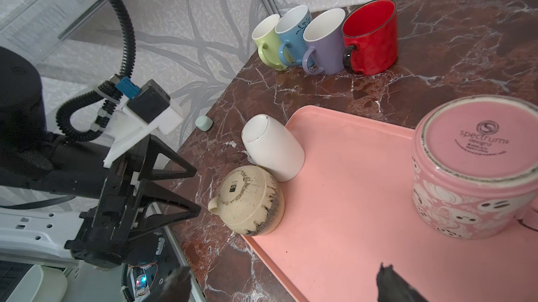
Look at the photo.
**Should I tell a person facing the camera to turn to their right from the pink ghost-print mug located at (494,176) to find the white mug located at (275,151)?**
yes

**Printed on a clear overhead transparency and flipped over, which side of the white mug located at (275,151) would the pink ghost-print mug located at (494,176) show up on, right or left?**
left

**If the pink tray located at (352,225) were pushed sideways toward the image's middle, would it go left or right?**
left

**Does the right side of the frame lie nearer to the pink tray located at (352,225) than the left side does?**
yes

